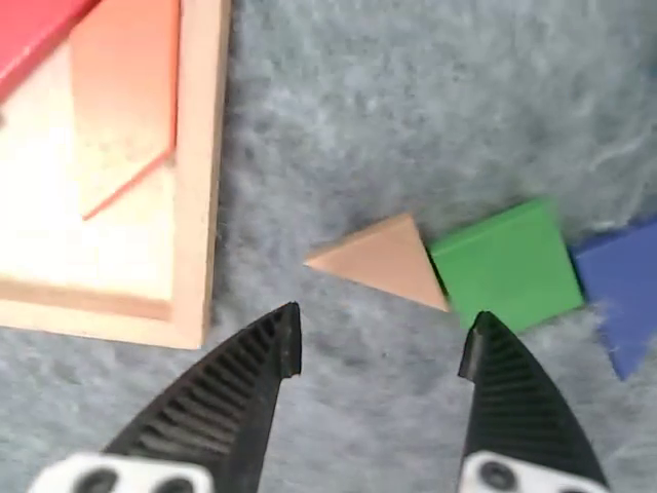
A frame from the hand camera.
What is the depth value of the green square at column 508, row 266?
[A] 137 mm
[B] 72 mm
A
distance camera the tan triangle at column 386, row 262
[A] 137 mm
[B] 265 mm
A
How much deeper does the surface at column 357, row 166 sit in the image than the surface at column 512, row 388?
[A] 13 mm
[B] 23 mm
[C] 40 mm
C
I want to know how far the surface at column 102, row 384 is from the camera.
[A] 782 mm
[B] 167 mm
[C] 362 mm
B
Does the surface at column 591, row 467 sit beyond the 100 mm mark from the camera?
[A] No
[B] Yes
A
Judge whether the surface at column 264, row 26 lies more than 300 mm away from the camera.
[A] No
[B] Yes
A
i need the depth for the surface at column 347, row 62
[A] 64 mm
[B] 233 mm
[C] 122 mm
C
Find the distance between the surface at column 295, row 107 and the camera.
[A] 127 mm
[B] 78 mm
A
